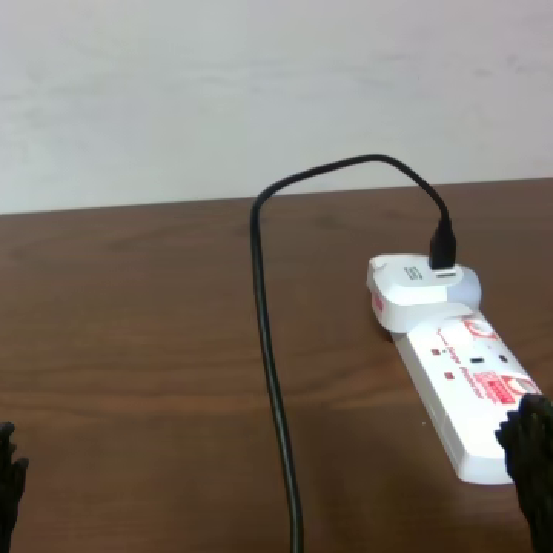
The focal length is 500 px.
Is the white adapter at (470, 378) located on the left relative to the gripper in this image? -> Nope.
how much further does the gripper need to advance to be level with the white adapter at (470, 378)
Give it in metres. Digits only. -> 0.177
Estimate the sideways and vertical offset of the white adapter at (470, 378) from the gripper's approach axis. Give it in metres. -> right 0.137 / down 0.111
